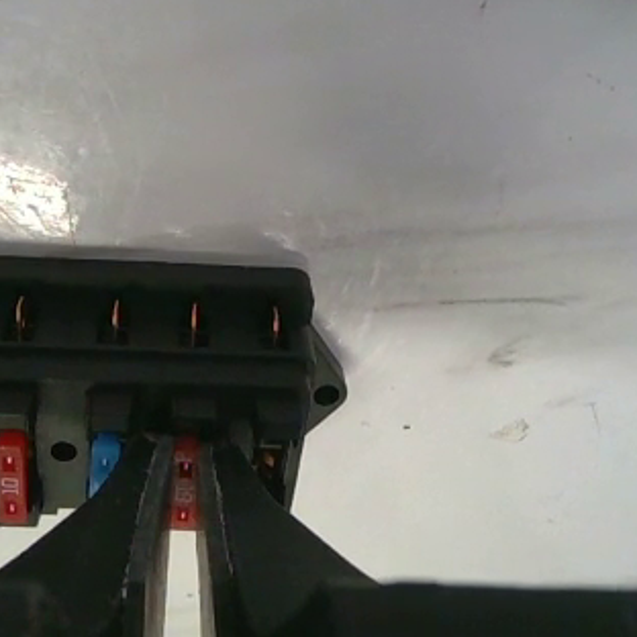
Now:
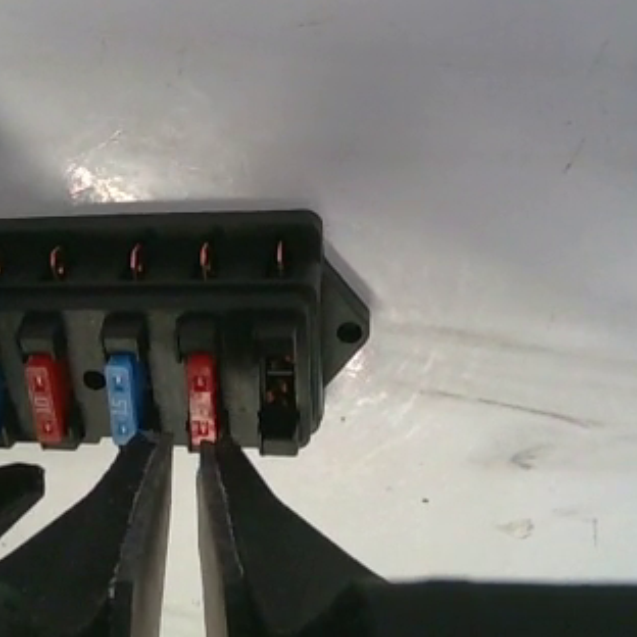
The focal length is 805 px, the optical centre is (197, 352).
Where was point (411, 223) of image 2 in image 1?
[318, 117]
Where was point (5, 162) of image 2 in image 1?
out of view
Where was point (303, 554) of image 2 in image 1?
on the gripper
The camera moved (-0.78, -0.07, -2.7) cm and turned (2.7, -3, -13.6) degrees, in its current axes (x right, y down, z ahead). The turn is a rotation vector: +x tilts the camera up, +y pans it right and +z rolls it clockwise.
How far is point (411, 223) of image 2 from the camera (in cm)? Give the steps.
In image 1: (318, 117)
Lens distortion: small
Corrected for the turn = (318, 117) rotated by (-2.7, 3, 13.6) degrees = (407, 195)
Shift in y = 195 - 223 = -28 px
Pixels from centre = 195 - 352 = -157 px
Depth = (focal length · move down - pixels from centre · move ahead) / shift = (805 · (-0.07) - (-157) · (-2.7)) / (-28) = (-56.35 - 423.9) / (-28) = -480.25 / (-28) = 17.2 cm
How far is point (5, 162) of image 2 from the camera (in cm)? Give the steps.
In image 1: out of view, so can't triangulate
Depth ≈ 17.7 cm
